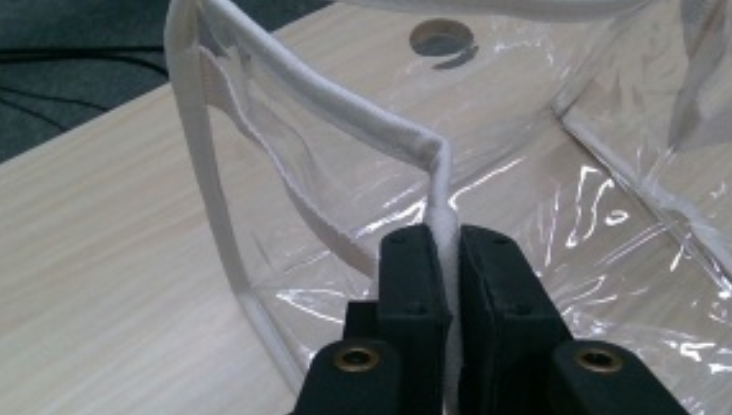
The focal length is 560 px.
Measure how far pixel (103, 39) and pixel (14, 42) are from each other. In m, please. approximately 0.203 m
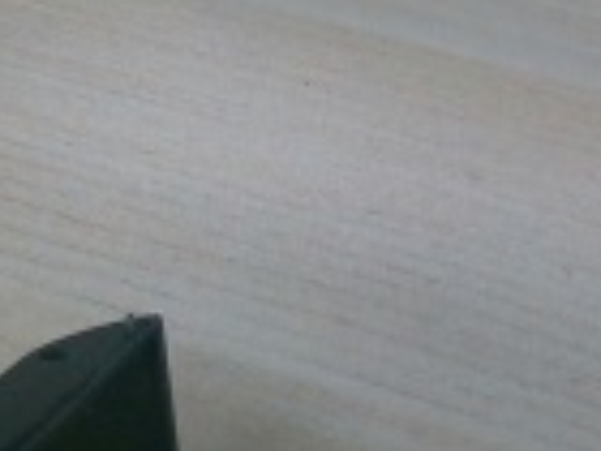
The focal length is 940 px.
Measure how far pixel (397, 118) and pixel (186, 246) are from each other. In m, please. approximately 0.031 m
